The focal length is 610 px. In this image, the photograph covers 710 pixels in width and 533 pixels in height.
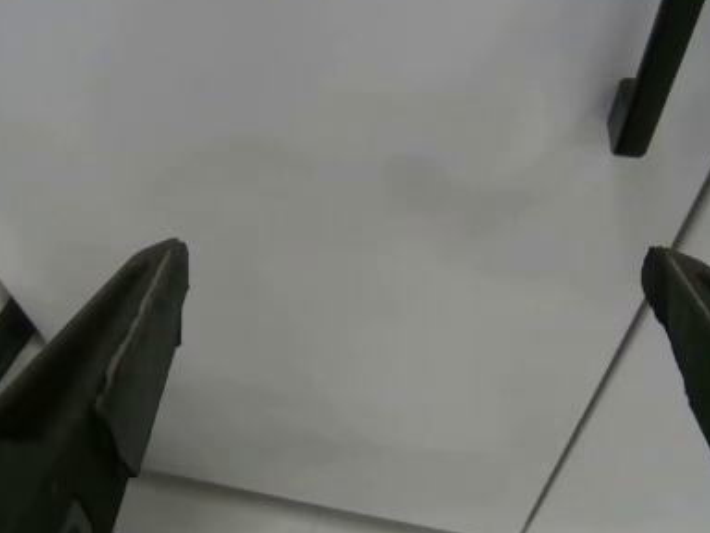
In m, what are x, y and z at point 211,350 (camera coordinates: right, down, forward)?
(-0.098, 0.057, 0.414)

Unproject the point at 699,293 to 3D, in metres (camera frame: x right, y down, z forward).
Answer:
(0.061, 0.005, 0.105)

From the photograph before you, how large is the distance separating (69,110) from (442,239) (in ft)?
0.601

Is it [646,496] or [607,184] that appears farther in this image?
[646,496]

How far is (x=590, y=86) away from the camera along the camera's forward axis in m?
0.205

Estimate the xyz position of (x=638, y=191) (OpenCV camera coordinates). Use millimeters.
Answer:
(109, -29, 230)

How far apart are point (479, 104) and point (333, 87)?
5.7 cm

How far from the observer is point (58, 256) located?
38.5 centimetres

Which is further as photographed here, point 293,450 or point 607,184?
point 293,450

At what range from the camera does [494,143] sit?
0.232 meters

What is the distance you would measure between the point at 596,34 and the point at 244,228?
19.0cm

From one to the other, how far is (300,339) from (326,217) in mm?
110

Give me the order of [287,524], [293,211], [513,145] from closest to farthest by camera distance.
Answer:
[513,145]
[293,211]
[287,524]

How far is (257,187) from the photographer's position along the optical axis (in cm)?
29.1

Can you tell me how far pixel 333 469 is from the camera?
0.503 metres

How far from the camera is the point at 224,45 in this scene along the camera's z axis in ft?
0.781

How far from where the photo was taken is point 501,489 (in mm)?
458

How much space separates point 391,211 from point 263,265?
0.299 ft

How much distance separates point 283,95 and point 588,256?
0.147 m

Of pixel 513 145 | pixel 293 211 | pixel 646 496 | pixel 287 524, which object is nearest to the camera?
pixel 513 145

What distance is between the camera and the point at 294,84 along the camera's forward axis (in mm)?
241

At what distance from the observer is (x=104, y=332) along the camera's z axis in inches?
3.75

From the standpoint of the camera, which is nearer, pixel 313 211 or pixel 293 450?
pixel 313 211
